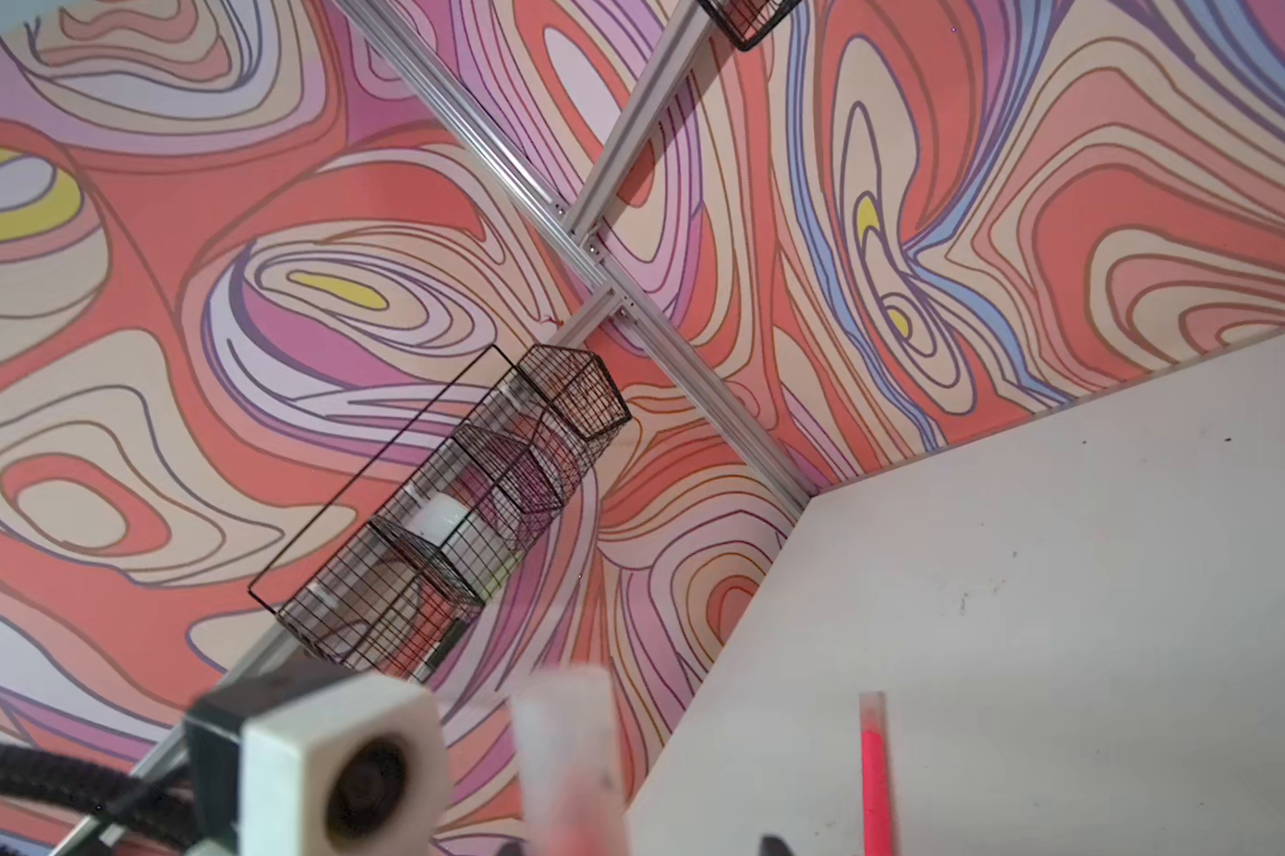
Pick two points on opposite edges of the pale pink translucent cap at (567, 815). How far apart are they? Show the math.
Real size ≈ 1.4 cm
Edge pixels: (524, 820), (624, 809)
Apparent size = sqrt((624 - 524)^2 + (820 - 809)^2) = 101 px
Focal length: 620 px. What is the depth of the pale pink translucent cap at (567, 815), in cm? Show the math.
Depth = focal length * real size / apparent size = 620 * 1.4 / 101 = 8.6 cm
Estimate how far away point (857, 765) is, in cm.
44.5
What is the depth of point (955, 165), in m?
0.513
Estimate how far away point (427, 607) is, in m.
0.649
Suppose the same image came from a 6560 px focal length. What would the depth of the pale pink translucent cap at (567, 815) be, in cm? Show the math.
Depth = focal length * real size / apparent size = 6560 * 1.4 / 101 = 90.9 cm
